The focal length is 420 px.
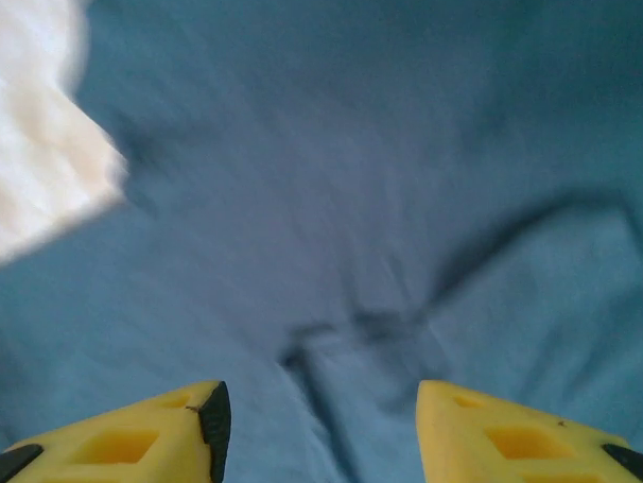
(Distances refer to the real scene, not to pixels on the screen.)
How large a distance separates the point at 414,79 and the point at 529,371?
0.122 meters

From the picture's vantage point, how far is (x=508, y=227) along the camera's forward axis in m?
0.155

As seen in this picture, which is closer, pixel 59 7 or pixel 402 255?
pixel 402 255

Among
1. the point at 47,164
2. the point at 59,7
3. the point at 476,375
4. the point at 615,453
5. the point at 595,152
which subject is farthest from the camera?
the point at 47,164

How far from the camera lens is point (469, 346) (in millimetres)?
171

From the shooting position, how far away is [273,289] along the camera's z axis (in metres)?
0.211

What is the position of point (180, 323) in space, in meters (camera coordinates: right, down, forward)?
(-0.084, 0.049, 0.248)

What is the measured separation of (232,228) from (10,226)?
0.705 ft

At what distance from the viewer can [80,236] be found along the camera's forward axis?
275 mm

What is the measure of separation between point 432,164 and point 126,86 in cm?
17.2

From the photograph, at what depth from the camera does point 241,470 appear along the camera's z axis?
252mm

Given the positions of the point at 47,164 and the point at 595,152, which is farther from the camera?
the point at 47,164

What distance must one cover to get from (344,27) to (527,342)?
0.144 meters

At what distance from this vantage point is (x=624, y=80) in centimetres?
13.1

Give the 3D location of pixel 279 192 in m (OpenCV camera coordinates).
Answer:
(-0.020, -0.023, 0.197)

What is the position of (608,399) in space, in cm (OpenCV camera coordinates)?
(10.5, 5.8, 15.2)

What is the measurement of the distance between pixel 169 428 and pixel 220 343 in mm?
172

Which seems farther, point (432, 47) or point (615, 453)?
point (432, 47)

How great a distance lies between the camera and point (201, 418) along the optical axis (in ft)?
0.250

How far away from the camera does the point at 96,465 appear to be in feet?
0.195

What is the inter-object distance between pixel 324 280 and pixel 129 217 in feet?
0.430

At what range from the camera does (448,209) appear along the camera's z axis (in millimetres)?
164

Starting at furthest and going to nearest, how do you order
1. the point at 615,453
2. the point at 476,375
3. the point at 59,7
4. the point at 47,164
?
the point at 47,164 > the point at 59,7 > the point at 476,375 > the point at 615,453
